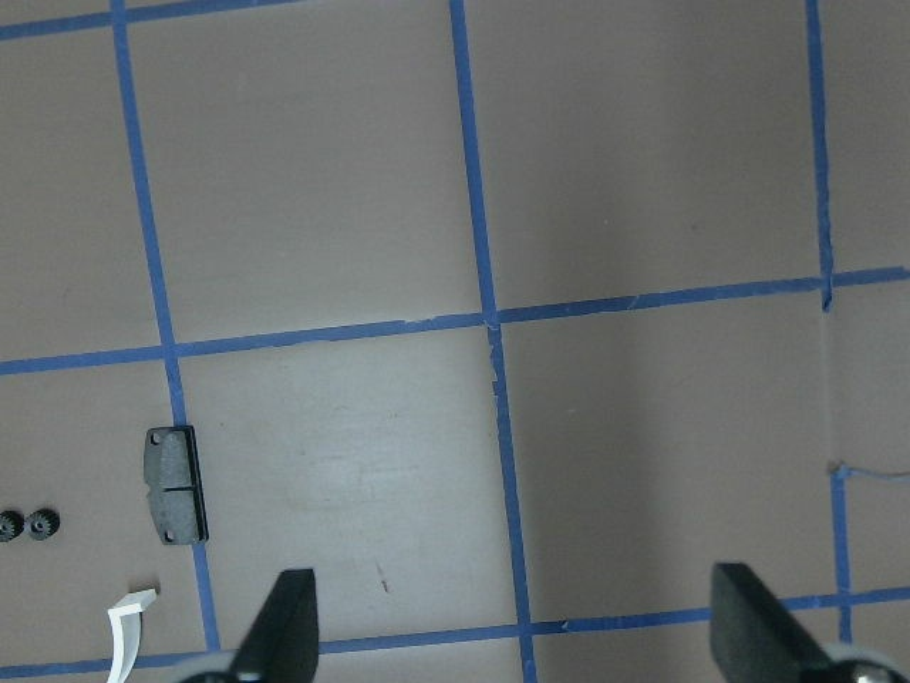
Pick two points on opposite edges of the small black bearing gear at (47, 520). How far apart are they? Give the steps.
True span ~ 2.5 cm
Endpoints: (29, 531), (59, 515)
Span in pixels = sqrt((59 - 29)**2 + (531 - 515)**2) = 34 px
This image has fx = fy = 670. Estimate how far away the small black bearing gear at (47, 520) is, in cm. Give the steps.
Distance from the camera = focal length * true span / span in pixels = 670 * 2.5 / 34 = 49.3 cm
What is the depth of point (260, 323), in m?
0.486
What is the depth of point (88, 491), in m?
0.507
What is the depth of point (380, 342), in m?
0.486
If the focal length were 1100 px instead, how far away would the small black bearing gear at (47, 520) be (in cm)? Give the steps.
Distance from the camera = focal length * true span / span in pixels = 1100 * 2.5 / 34 = 80.9 cm
